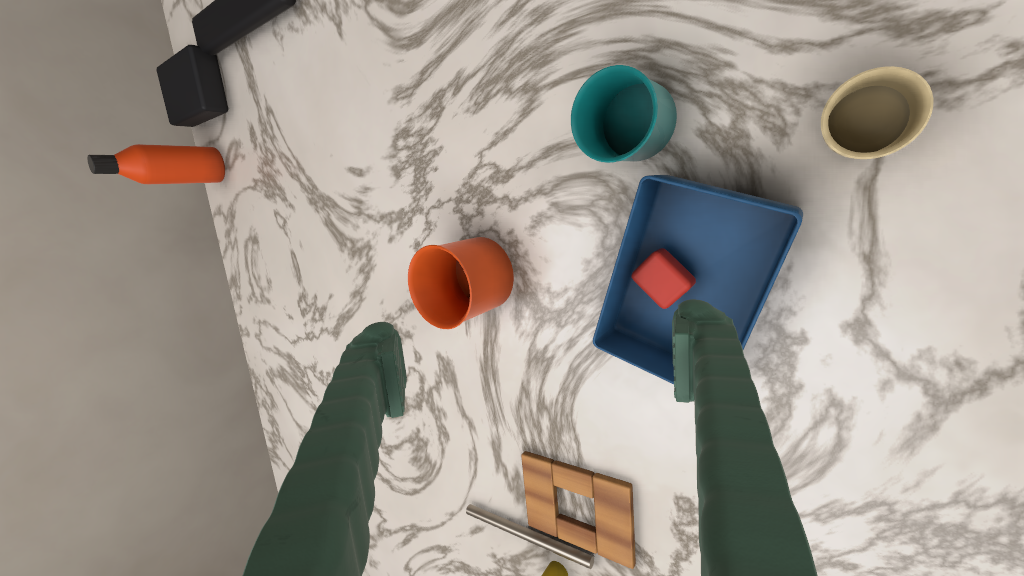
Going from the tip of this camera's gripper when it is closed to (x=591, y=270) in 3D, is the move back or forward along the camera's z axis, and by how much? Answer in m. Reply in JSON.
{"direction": "forward", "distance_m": 0.266}

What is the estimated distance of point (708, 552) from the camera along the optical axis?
79mm

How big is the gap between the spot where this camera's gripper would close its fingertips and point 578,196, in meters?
0.295

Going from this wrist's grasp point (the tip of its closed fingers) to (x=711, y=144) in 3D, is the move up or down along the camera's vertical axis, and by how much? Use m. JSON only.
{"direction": "up", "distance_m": 0.166}

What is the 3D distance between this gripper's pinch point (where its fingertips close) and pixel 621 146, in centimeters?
29.4

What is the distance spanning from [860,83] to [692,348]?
0.901ft

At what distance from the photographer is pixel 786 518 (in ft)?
0.267

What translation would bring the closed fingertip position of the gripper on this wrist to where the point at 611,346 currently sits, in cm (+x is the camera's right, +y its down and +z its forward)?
(9.3, 3.0, 22.0)

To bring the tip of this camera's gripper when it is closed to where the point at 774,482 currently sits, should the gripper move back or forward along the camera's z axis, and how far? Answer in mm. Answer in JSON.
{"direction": "back", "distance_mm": 139}

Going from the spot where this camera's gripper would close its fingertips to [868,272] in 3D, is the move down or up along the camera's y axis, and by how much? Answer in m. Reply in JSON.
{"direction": "up", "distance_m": 0.045}

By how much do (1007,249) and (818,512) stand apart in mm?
277

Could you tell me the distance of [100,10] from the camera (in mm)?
1182

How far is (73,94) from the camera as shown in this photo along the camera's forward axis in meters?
1.146

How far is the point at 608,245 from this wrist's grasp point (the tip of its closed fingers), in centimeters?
27.7

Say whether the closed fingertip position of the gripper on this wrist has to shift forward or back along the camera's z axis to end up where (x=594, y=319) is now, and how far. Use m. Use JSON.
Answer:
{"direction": "forward", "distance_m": 0.278}

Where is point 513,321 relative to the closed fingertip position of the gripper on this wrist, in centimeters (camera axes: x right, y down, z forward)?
(-1.0, 1.4, 34.8)

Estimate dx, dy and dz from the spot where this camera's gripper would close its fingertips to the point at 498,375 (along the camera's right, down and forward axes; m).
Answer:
(-0.032, 0.095, 0.385)

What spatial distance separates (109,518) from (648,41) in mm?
1787

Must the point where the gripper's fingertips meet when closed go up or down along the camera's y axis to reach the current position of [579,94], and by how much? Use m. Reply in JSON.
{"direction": "up", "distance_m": 0.207}

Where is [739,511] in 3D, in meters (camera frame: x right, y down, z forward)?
(0.045, 0.044, 0.084)
